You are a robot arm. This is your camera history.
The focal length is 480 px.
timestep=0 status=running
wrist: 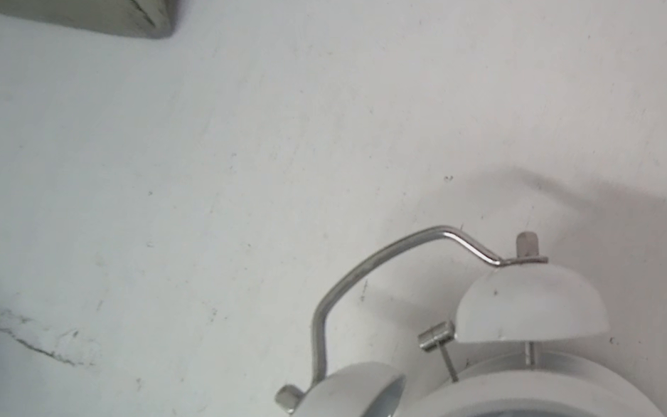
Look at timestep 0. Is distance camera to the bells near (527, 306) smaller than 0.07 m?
No.

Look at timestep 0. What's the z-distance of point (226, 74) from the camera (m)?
About 0.182 m.

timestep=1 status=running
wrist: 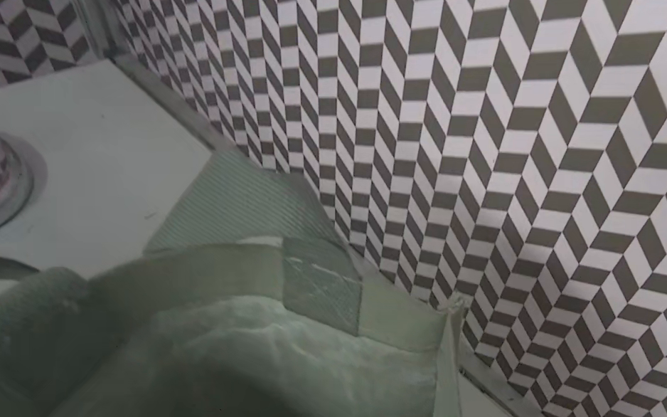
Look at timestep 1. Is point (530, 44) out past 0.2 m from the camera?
Yes.

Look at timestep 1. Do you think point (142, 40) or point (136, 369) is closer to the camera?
Point (136, 369).

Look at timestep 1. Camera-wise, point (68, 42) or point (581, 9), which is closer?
Point (581, 9).

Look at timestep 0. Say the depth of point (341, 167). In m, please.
About 0.161 m.

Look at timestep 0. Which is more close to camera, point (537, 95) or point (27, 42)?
Point (537, 95).

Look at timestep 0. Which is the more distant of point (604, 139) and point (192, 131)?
Point (192, 131).

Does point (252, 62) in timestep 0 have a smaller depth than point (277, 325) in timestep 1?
Yes.

